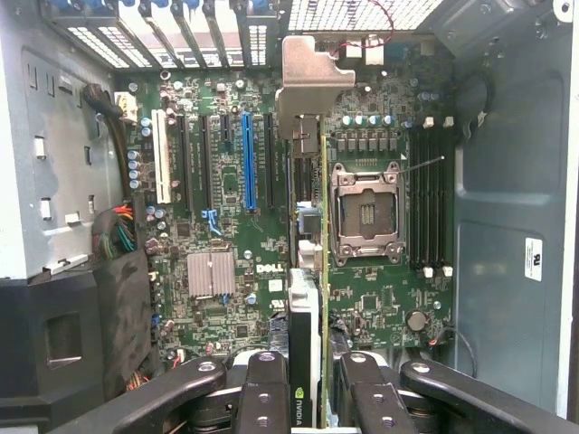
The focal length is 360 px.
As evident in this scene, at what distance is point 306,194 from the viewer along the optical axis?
13.72 inches

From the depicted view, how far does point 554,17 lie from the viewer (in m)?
0.214

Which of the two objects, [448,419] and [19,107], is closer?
[448,419]

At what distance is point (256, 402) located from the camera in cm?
8.2

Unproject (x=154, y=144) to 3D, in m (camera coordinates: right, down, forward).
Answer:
(-0.124, -0.071, 0.327)

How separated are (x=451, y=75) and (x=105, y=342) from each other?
382mm

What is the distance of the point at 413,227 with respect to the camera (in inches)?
14.20

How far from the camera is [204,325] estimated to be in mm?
358

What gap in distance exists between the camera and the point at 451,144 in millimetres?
355

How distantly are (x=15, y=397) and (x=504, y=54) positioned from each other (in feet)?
1.350

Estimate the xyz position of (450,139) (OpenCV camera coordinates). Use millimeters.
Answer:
(162, -81, 353)

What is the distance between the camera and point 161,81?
33.4 cm

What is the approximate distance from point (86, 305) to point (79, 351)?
2.9 cm

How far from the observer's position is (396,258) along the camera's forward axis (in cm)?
36.3

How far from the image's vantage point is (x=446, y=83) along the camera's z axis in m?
0.350

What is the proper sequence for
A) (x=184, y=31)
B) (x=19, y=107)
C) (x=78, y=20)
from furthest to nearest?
(x=184, y=31) > (x=78, y=20) > (x=19, y=107)

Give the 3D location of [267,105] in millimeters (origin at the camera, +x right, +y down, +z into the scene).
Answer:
(-21, -111, 342)

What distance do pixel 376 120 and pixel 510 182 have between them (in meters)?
0.131

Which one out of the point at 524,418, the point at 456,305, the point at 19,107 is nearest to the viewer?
the point at 524,418

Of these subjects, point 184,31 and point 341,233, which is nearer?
point 184,31

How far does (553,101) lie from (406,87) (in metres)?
0.140

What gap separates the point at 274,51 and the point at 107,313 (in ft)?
0.799

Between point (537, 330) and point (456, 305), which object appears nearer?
point (537, 330)
